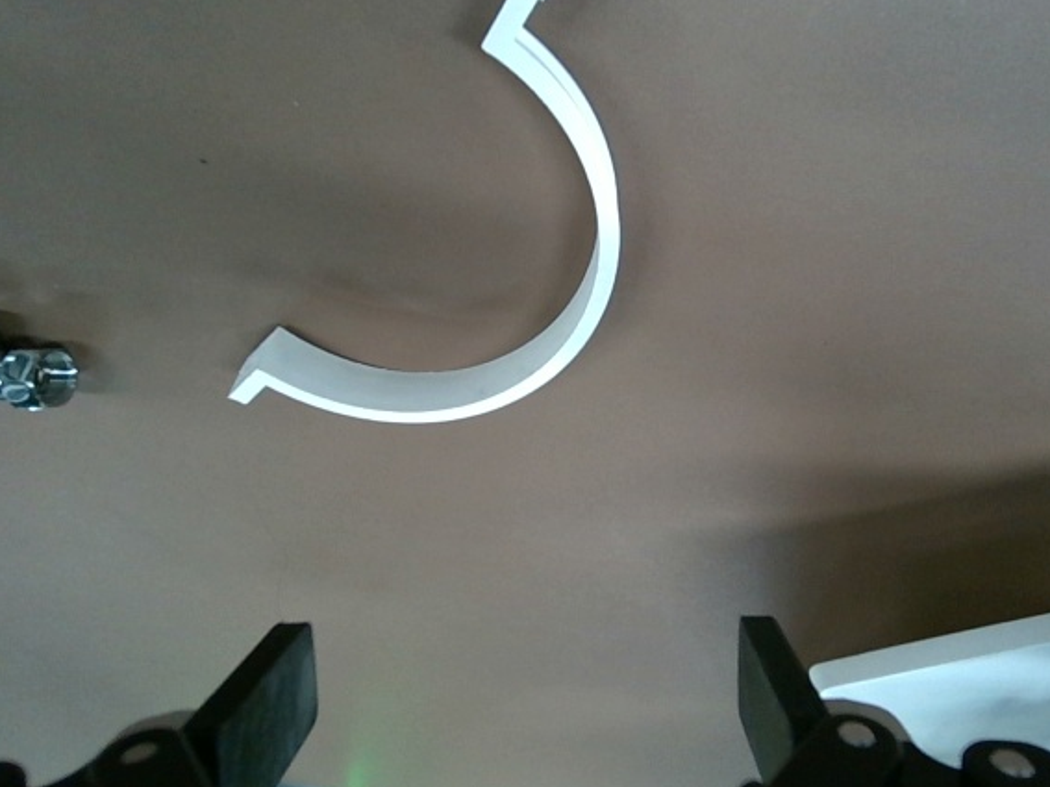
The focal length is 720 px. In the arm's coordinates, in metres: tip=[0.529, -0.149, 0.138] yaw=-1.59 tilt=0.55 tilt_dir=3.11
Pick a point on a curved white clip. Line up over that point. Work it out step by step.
Curved white clip: at (606, 249)
Where the gripper would land: (548, 304)
Offset right in the image ≈ 0.021 m
Offset up in the image ≈ 0.033 m
Image right, in the arm's axes = (cos(yaw), sin(yaw)) = (cos(-1.59), sin(-1.59)) = (-0.019, -1.000)
Image up, in the arm's axes = (-sin(yaw), cos(yaw)) = (1.000, -0.019)
Move = offset right · image right + offset up · image up = 0.021 · (-0.019, -1.000) + 0.033 · (1.000, -0.019) = (0.033, -0.022) m
New position = tip + move = (0.529, -0.149) + (0.033, -0.022) = (0.562, -0.171) m
Length of the move = √(0.033² + (-0.022)²) = 0.040 m
Lined up to begin with (within 0.02 m)? 0.040 ≥ 0.02, so no
